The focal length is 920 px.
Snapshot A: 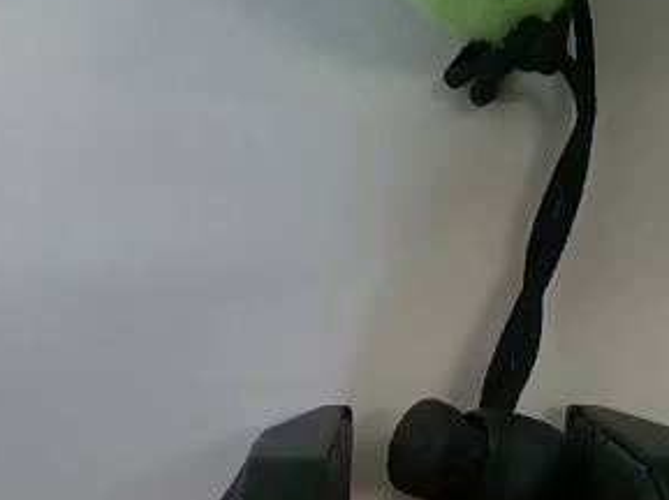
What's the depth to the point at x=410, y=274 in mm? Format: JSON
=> {"estimate_mm": 119}
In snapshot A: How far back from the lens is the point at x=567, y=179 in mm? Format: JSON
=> {"estimate_mm": 119}
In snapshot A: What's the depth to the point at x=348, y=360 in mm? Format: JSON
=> {"estimate_mm": 113}
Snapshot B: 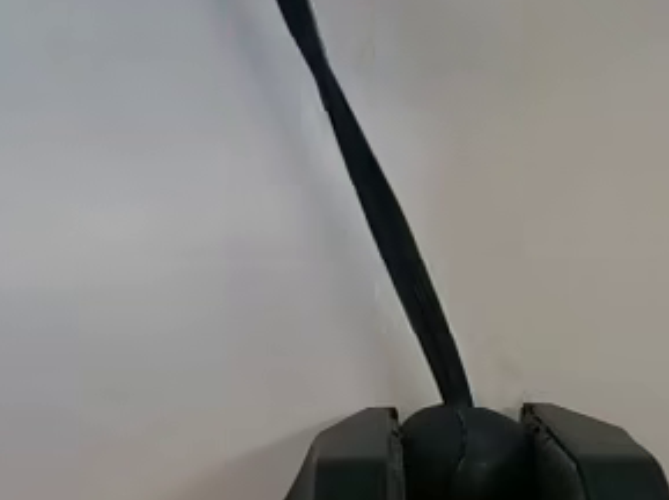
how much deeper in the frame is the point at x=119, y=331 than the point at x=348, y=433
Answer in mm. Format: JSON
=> {"estimate_mm": 29}
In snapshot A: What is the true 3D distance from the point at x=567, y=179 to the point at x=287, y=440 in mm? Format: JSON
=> {"estimate_mm": 53}
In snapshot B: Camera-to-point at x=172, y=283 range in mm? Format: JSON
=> {"estimate_mm": 118}
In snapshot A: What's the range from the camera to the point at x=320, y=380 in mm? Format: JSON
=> {"estimate_mm": 111}
